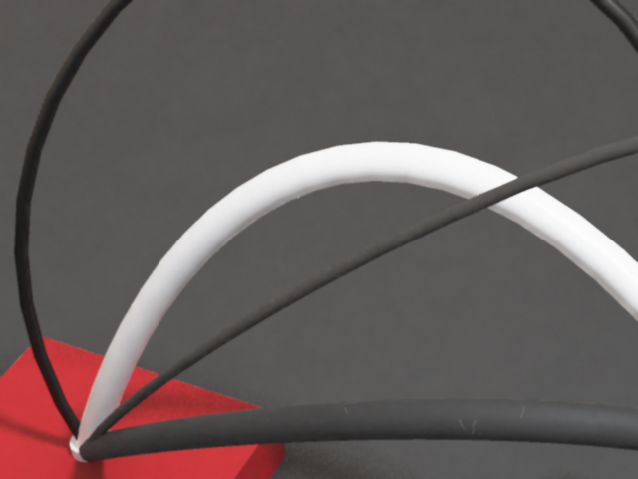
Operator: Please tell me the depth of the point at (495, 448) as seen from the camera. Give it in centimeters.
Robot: 59.1 cm.
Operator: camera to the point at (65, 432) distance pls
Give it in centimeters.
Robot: 57.4 cm.
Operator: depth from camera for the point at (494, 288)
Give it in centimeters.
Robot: 66.8 cm.
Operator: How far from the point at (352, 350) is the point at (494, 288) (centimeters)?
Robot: 7.7 cm.
